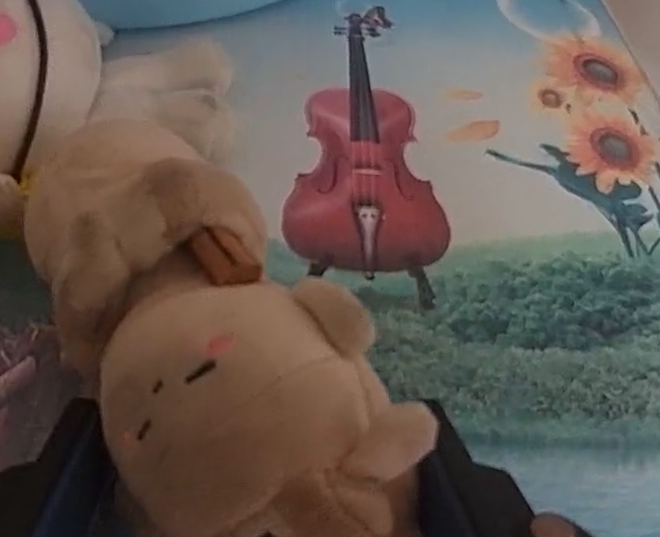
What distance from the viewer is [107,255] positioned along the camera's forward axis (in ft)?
0.340

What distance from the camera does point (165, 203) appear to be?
10.4 cm

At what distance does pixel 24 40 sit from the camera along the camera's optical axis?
0.128m

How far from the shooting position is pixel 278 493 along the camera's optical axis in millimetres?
85

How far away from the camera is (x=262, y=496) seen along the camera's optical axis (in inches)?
3.34

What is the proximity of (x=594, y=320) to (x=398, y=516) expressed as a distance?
8.9 centimetres

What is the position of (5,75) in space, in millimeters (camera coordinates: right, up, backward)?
(-76, 46, -125)

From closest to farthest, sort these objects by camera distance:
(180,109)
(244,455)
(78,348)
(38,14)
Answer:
1. (244,455)
2. (78,348)
3. (38,14)
4. (180,109)

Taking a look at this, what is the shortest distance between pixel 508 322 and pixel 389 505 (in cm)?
7.4

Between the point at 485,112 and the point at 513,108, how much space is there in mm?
12

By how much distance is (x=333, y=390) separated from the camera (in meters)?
0.092

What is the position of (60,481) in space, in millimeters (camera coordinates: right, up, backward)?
(-40, -33, -82)

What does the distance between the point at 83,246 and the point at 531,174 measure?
0.137 m

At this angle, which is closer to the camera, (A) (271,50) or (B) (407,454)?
(B) (407,454)

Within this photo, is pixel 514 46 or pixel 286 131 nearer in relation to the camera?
pixel 286 131

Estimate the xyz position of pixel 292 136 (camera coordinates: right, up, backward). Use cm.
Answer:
(-1.1, 4.1, -18.6)

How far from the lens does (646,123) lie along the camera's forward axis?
0.207 meters

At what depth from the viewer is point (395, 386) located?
13.9 centimetres

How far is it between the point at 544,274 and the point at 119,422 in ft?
0.387

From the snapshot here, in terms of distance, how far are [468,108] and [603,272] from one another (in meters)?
0.074

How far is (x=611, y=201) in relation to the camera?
0.180m

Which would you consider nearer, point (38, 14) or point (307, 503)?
point (307, 503)

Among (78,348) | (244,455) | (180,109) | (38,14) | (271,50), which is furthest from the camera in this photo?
(271,50)
